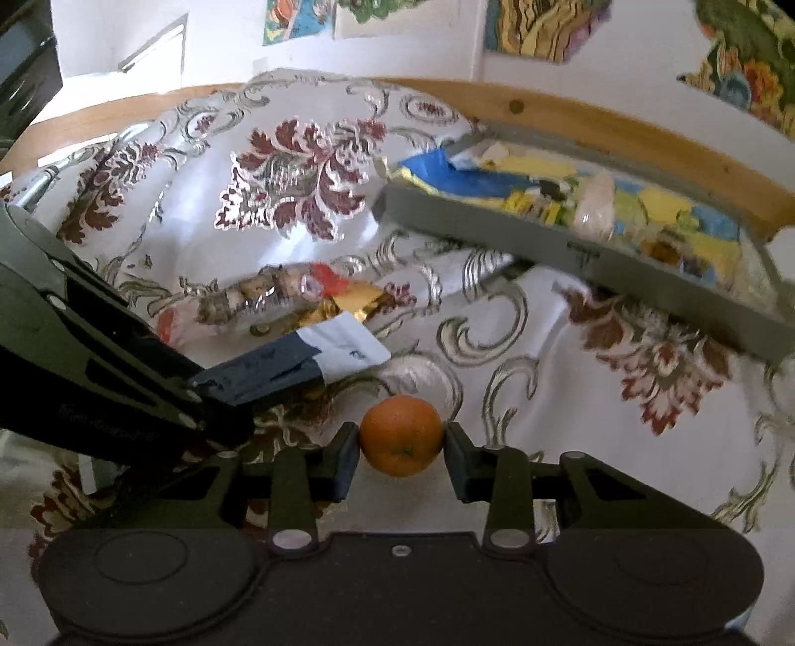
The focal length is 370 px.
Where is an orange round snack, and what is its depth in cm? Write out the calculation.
Position in the image: (401, 434)
Edges: (365, 457), (437, 414)
Size in the image = sqrt((437 - 365)^2 + (457 - 414)^2) = 84 px
True size ≈ 3.1 cm
Depth = focal length * true size / size in the image = 370 * 3.1 / 84 = 13.7 cm
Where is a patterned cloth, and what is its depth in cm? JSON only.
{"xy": [233, 185], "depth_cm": 29.7}
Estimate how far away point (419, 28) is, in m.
0.446
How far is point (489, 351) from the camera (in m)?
0.205
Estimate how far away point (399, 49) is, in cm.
48.3
